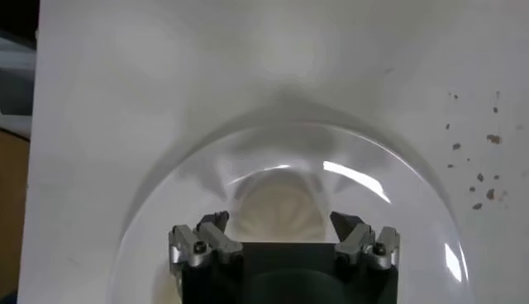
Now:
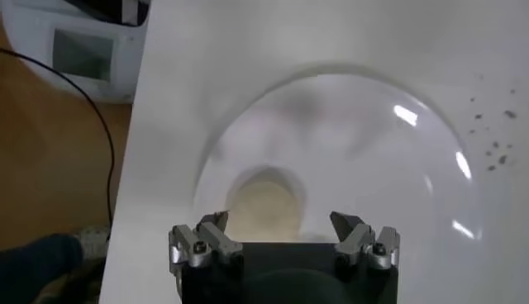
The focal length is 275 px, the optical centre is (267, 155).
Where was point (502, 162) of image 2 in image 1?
[490, 196]
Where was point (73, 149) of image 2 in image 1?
hidden
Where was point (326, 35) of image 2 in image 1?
[263, 70]
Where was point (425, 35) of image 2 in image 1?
[383, 56]
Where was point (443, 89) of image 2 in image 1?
[411, 119]
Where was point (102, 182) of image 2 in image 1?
hidden
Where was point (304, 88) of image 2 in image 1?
[237, 143]
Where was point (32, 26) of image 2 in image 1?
out of view
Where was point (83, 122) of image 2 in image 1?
hidden
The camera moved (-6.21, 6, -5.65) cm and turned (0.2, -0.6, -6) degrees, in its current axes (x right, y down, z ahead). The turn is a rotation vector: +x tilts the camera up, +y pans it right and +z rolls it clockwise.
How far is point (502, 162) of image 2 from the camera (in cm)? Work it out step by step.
In image 1: (490, 196)
Lens distortion: small
Without the rotation = (490, 196) rotated by (-0.2, 0.6, 6) degrees = (489, 221)
Parallax in y = 221 - 162 = 59 px
Pixels from centre = 221 - 155 = 66 px
Depth = (focal length * move down - pixels from centre * move ahead) / parallax = (275 * 6 - 66 * (-5.65)) / 59 = (1650 - (-372.9)) / 59 = 2022.9 / 59 = 34.3 cm
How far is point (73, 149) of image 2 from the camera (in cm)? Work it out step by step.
In image 1: hidden, so can't triangulate
Depth by eye ~ 103.8 cm
